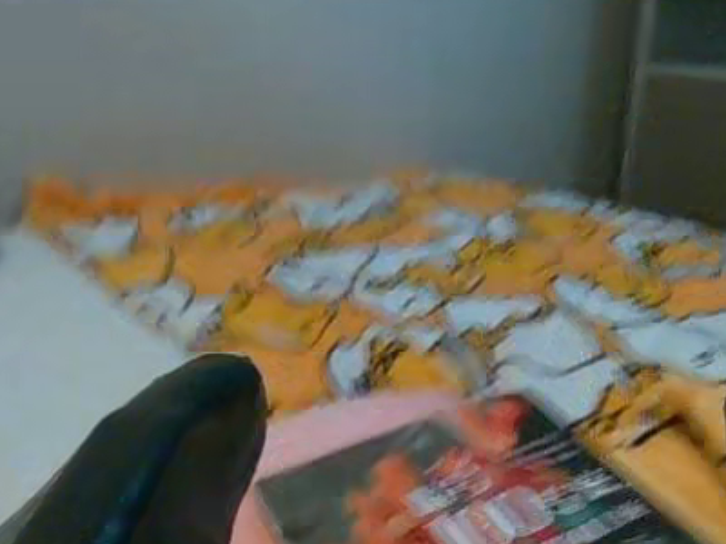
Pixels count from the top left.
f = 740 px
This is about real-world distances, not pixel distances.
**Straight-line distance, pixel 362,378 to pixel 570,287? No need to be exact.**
32 centimeters

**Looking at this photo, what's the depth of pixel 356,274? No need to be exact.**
88 centimeters

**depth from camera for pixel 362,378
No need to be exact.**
64 centimeters

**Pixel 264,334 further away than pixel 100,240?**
no

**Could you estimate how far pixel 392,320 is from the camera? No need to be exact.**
76 centimeters

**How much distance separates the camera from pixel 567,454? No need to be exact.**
31 centimeters

